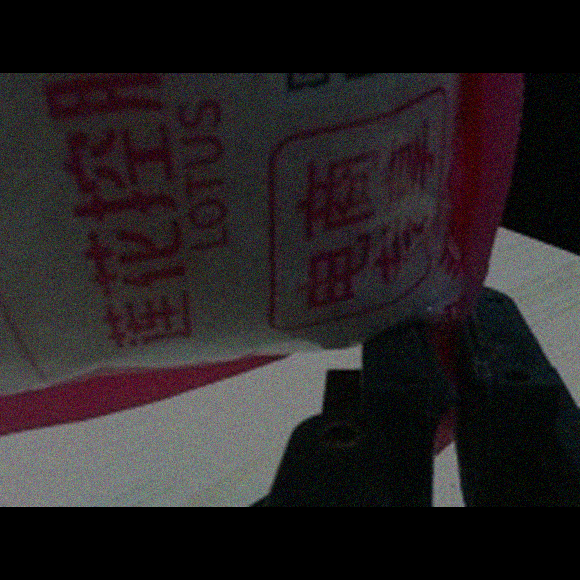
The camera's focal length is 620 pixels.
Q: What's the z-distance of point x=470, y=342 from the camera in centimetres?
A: About 8.5 centimetres from the camera.
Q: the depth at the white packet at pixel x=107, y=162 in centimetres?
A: Its depth is about 6.2 centimetres.
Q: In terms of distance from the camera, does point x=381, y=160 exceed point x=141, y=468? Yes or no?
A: No
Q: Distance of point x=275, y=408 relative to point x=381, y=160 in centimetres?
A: About 19.1 centimetres.
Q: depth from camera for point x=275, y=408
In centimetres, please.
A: Roughly 24.9 centimetres from the viewpoint.
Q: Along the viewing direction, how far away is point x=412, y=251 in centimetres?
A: Depth: 7.9 centimetres.
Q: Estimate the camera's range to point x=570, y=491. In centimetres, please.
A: Roughly 6.2 centimetres from the viewpoint.
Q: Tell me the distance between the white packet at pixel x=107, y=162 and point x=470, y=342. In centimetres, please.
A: Estimated: 5.3 centimetres.
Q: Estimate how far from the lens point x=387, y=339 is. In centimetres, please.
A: It's roughly 8.7 centimetres from the lens.
